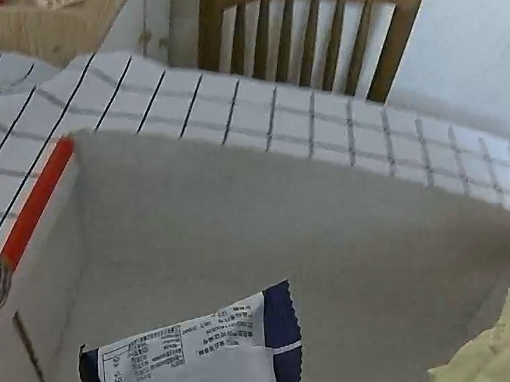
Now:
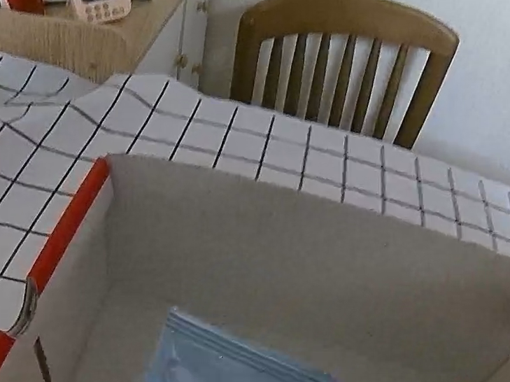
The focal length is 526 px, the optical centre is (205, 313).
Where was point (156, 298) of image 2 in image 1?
[133, 267]
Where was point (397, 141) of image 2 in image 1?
[369, 94]
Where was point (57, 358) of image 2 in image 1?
[40, 332]
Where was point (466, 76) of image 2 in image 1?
[433, 27]
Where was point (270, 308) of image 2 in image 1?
[244, 266]
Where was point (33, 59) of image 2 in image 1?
out of view
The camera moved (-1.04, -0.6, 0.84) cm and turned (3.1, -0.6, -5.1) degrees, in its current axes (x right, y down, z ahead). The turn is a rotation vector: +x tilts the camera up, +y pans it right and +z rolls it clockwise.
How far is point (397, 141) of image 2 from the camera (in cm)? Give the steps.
In image 1: (369, 94)
Lens distortion: too large to triangulate
Depth ≈ 98.2 cm
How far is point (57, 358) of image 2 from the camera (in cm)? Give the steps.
In image 1: (40, 332)
Lens distortion: too large to triangulate
Depth ≈ 26.1 cm
